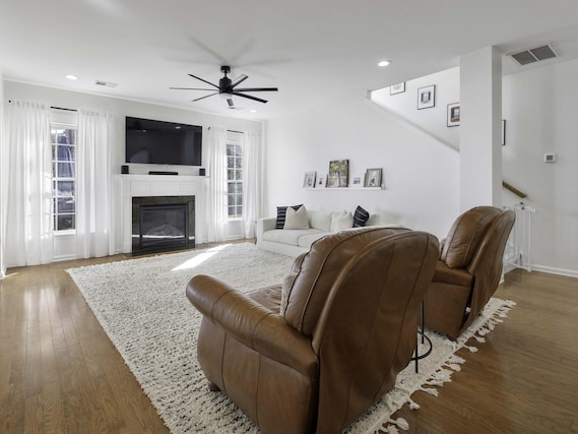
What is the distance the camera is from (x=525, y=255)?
14.3 ft

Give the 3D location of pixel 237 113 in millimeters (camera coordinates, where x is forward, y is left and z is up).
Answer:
(6518, 1045, 2085)

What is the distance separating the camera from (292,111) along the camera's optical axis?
6447 millimetres

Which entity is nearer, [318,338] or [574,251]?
[318,338]

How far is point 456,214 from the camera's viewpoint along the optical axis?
14.2ft

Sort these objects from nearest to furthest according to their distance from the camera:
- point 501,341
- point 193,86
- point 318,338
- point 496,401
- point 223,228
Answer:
point 318,338, point 496,401, point 501,341, point 193,86, point 223,228

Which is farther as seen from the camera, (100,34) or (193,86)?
(193,86)

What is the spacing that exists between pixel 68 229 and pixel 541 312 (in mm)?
6024

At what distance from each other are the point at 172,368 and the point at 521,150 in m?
4.81

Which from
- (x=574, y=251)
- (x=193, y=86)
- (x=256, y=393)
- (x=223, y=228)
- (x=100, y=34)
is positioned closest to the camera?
(x=256, y=393)

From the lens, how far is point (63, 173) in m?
4.85

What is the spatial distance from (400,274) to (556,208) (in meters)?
4.04

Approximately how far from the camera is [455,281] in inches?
88.2

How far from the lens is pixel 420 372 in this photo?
1.94 m

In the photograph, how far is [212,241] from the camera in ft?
21.2

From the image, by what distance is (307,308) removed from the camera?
3.81ft

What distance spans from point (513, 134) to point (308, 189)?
3306mm

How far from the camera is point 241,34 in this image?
10.4ft

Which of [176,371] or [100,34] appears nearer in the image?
[176,371]

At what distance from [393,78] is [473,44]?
1187 millimetres

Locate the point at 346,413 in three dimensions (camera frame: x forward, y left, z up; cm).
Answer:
(129, -23, -78)

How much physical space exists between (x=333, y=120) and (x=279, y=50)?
8.04 feet

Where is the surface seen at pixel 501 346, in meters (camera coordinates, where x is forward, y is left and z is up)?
(2.29, -1.48, -0.90)
